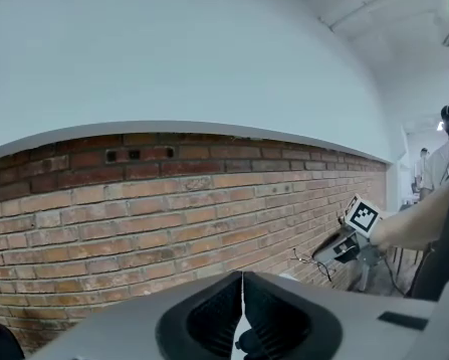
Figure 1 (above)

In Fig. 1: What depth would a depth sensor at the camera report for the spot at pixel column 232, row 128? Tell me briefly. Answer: 50.8 centimetres, roughly.
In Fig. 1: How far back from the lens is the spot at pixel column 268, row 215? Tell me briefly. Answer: Roughly 67.9 centimetres.
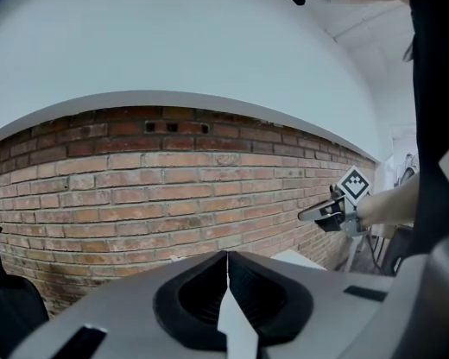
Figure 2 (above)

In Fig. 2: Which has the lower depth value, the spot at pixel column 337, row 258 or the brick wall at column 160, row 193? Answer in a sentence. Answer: The brick wall at column 160, row 193 is closer to the camera.
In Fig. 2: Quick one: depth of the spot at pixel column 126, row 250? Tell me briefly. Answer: Estimated at 37.7 centimetres.
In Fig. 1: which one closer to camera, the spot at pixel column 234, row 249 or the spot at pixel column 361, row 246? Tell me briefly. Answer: The spot at pixel column 361, row 246, it seems.
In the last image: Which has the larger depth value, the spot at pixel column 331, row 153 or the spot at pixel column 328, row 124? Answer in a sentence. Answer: The spot at pixel column 331, row 153 is deeper.
